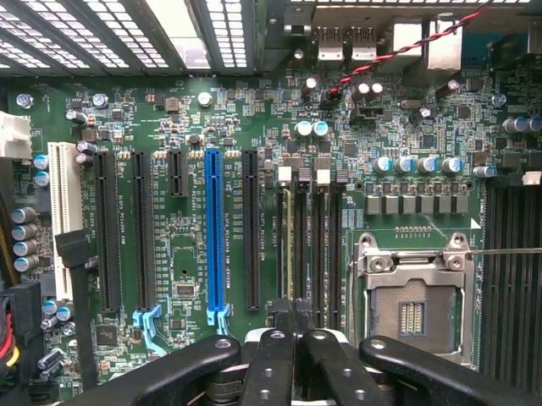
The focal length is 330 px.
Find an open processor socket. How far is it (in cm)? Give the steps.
Pixel: (413, 309)
Edge pixels: (351, 300), (473, 300)
Size in pixels = 473 − 351 = 122 px
True size ≈ 7.6 cm
Distance = focal length × true size / size in pixels = 330 × 7.6 / 122 = 20.6 cm
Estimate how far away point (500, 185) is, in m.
0.19
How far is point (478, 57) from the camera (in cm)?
19.1
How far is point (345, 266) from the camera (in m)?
0.20
